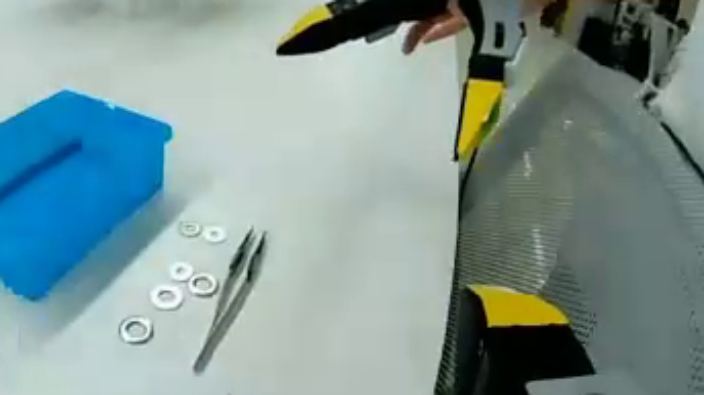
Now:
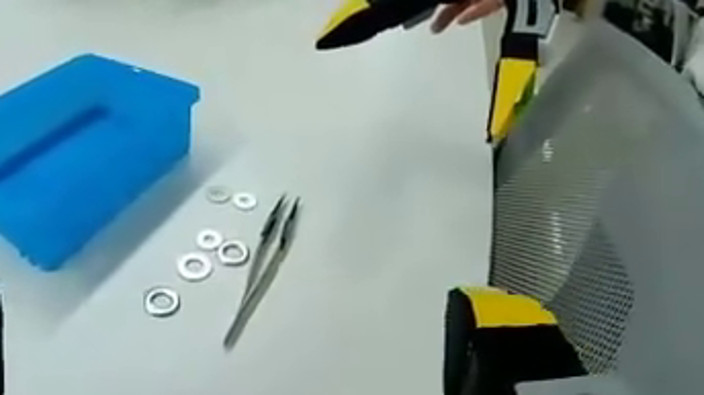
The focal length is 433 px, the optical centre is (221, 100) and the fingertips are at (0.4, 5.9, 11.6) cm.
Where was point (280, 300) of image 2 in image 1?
[249, 328]
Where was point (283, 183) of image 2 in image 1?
[252, 216]
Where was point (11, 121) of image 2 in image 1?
out of view
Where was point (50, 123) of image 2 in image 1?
[29, 158]
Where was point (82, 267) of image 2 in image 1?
[62, 297]
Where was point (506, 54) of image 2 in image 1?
[473, 75]
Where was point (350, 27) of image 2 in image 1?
[312, 36]
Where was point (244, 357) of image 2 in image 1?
[215, 381]
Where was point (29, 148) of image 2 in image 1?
[10, 182]
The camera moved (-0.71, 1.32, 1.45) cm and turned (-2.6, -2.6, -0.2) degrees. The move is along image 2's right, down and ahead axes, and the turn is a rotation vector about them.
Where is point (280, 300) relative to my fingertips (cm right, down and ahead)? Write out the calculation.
Same point in image 1: (249, 328)
Lens distortion: too large to triangulate
Estimated depth ≈ 21.7 cm
Right of the camera ≈ 3.2 cm
Down from the camera ≈ 11.0 cm
Offset = (right, down, depth) - fingertips = (3.2, 11.0, 21.7) - (0.4, 5.9, 11.6) = (2.8, 5.1, 10.1) cm
Between the fingers? no
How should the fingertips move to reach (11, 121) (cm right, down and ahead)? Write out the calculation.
Same point in image 1: out of view, so can't triangulate
Estimated depth ≈ 30.1 cm
Right of the camera ≈ -16.0 cm
Down from the camera ≈ 1.7 cm
Offset = (right, down, depth) - fingertips = (-16.0, 1.7, 30.1) - (0.4, 5.9, 11.6) = (-16.4, -4.2, 18.5) cm
Between the fingers? no
